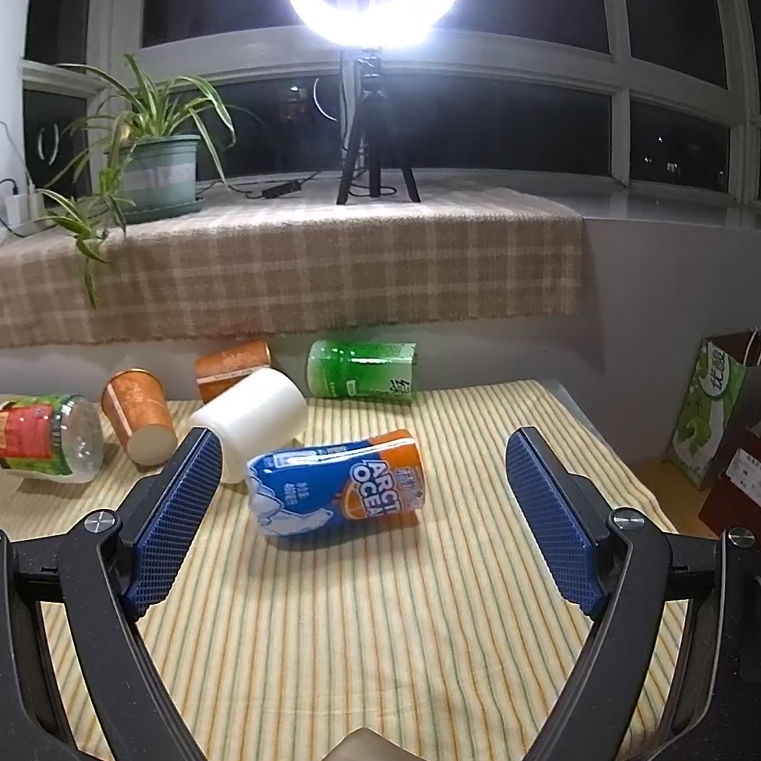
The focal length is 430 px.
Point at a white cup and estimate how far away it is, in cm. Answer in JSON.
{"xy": [253, 415], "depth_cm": 33.5}
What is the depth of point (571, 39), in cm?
104.6
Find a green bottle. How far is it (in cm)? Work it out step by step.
Location: (362, 368)
Edges: (306, 367), (413, 373)
Size in pixels = sqrt((413 - 306)^2 + (373 - 367)^2) = 107 px
Real size ≈ 11.1 cm
Distance = focal length * real size / size in pixels = 430 * 11.1 / 107 = 44.6 cm
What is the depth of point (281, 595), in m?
0.235
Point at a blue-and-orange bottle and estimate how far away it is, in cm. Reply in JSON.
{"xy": [337, 486], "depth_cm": 27.1}
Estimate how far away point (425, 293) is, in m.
0.479
